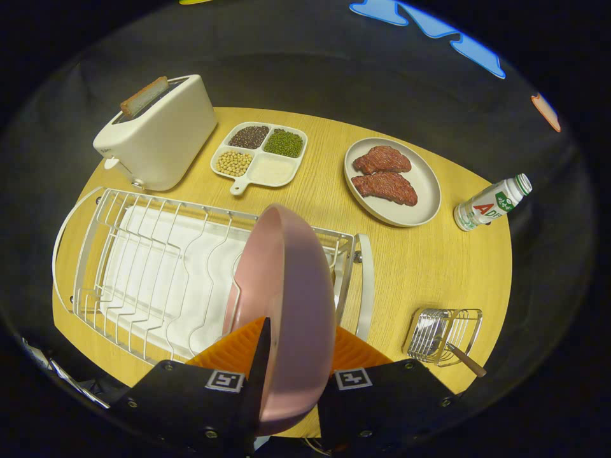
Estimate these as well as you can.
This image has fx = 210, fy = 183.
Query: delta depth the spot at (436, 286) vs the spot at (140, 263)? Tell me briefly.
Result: 4.0 cm more distance.
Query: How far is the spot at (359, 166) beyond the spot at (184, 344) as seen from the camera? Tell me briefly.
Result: Roughly 12.0 cm.
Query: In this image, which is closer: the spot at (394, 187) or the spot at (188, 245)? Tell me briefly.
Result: The spot at (188, 245).
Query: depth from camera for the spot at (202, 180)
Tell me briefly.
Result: Roughly 33.0 cm.
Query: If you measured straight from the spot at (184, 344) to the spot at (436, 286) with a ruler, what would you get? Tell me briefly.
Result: Just about 41.5 cm.
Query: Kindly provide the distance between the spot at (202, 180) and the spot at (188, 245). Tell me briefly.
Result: I'd say 13.9 cm.
